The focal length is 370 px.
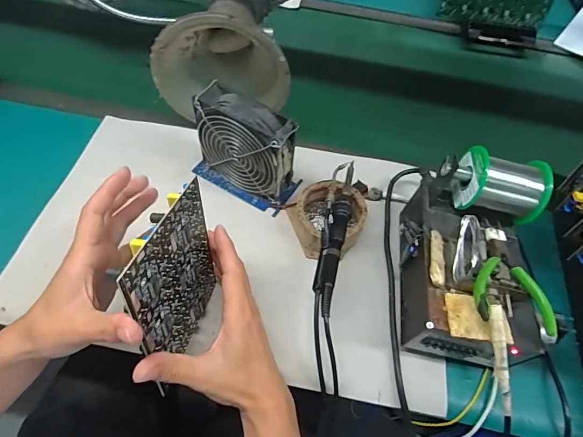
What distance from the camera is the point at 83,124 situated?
548mm

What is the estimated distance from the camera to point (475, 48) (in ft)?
2.415

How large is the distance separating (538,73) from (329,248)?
0.656 meters

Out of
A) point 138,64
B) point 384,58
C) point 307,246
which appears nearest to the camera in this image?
point 307,246

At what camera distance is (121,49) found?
655 millimetres

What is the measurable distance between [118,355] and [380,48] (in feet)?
2.402

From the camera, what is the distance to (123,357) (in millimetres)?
580

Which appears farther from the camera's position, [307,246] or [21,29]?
[21,29]

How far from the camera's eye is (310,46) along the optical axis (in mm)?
711

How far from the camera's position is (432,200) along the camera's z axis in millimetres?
414

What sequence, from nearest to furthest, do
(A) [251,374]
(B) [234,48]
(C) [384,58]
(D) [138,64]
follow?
(A) [251,374], (B) [234,48], (D) [138,64], (C) [384,58]

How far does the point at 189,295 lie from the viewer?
0.352 m

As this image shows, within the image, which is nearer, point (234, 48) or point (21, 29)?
point (234, 48)

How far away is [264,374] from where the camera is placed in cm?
32.9

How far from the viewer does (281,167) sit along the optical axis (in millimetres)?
430

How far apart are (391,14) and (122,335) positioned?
810mm

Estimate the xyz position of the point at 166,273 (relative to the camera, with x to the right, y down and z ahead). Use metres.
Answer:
(-0.102, 0.045, 0.301)

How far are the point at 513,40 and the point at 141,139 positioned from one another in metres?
0.733

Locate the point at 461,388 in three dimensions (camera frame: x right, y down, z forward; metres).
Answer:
(0.176, 0.176, 0.382)

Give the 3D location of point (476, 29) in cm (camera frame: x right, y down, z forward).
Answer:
(37.0, -37.9, 73.6)

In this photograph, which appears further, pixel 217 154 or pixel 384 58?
pixel 384 58

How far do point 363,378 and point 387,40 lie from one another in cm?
65.7

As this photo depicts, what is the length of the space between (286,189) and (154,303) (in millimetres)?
261
